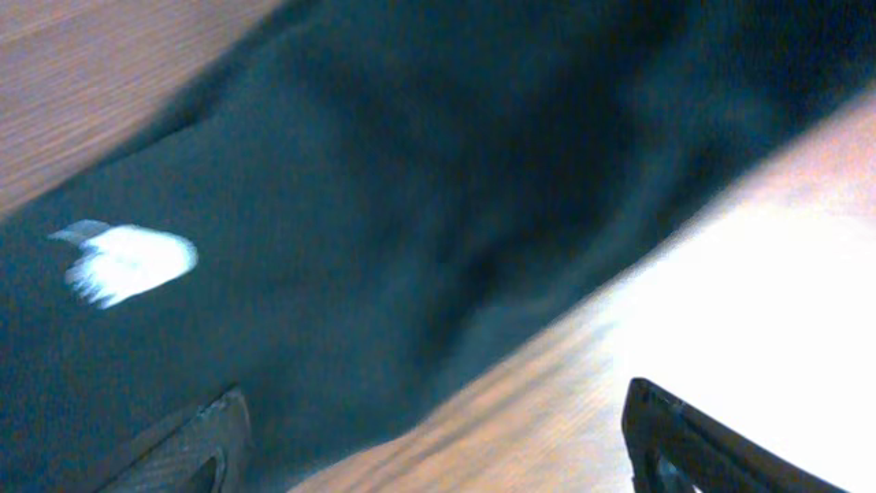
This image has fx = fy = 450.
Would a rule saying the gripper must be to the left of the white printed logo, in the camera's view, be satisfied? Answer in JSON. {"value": "no"}
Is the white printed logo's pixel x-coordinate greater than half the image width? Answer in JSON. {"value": "no"}
